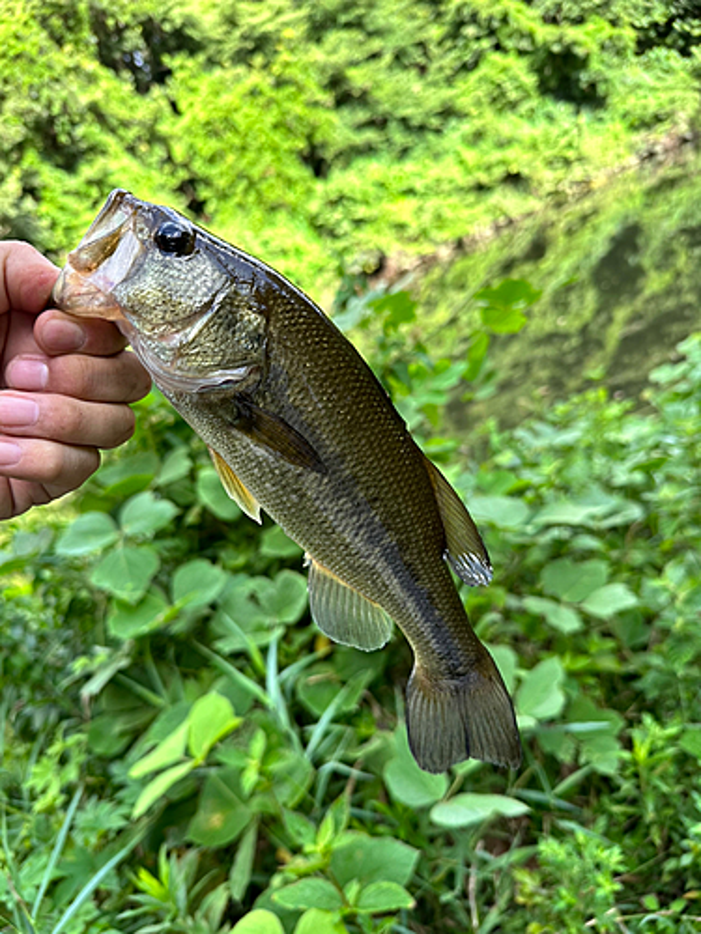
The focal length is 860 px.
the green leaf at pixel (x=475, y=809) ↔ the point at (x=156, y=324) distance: 330 mm
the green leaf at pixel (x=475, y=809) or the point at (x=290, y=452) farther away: The green leaf at pixel (x=475, y=809)
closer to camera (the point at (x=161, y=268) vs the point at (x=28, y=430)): The point at (x=161, y=268)
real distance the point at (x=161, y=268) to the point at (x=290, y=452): 102 mm
